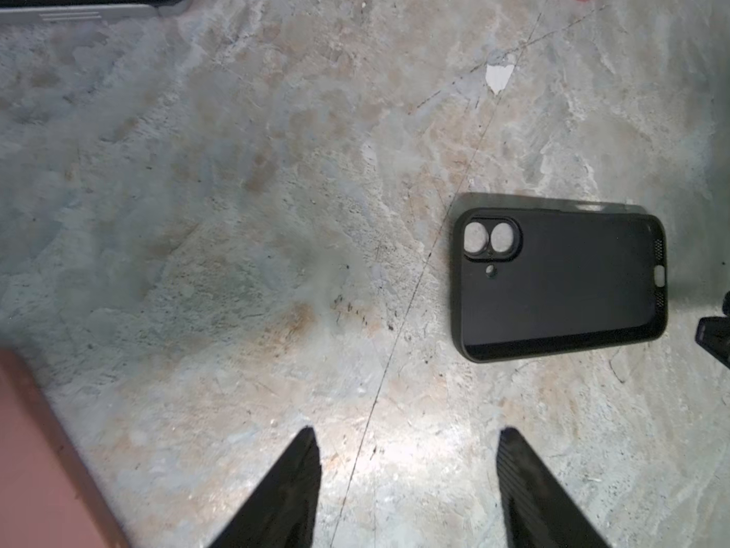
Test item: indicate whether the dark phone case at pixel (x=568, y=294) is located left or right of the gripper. right
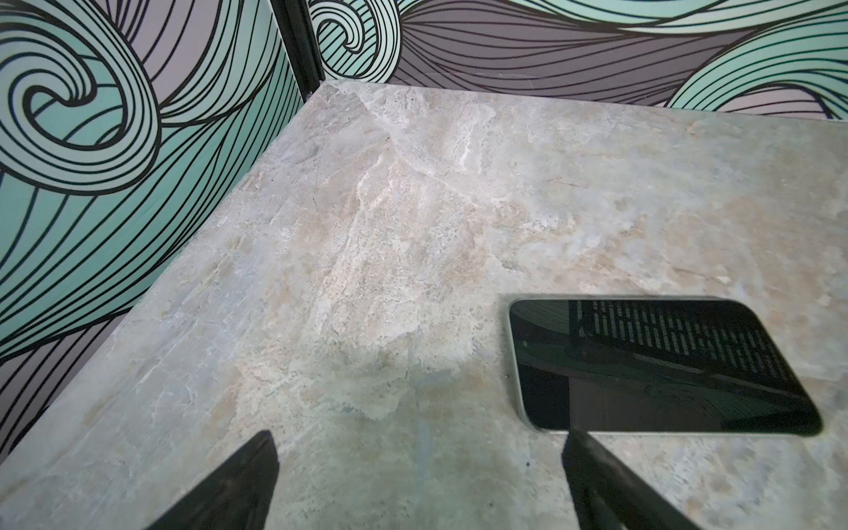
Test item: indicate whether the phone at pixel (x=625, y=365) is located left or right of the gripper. right
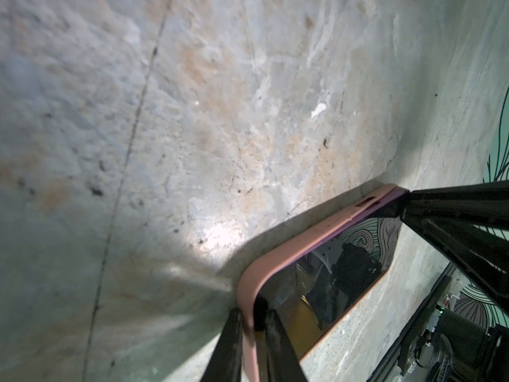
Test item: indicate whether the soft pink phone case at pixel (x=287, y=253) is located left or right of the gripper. right
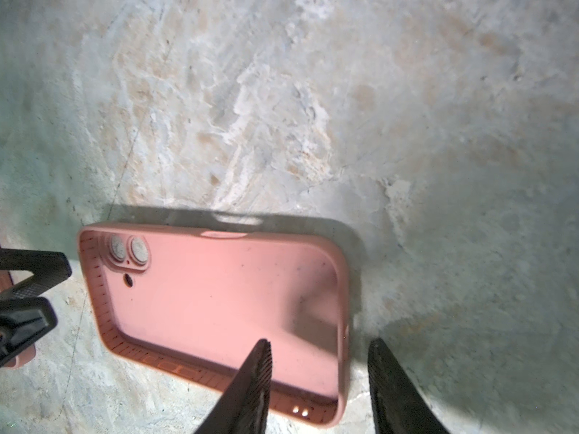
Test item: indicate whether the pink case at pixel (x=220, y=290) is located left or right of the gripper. left
